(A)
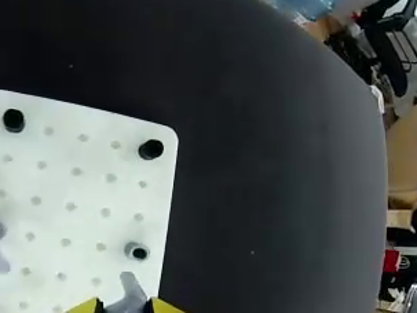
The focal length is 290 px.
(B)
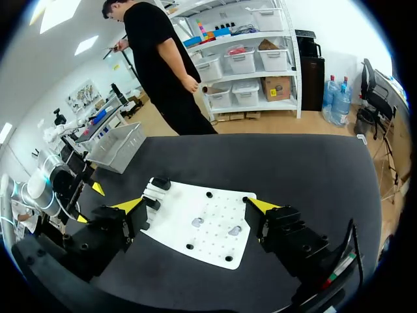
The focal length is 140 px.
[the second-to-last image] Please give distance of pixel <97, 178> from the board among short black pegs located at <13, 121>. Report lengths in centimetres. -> Around 5.6cm.
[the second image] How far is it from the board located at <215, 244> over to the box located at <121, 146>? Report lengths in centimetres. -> Around 46.2cm.
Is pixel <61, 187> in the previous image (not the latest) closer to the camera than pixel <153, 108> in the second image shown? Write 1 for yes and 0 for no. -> 1
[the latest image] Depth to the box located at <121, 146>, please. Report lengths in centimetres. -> Around 47.1cm.
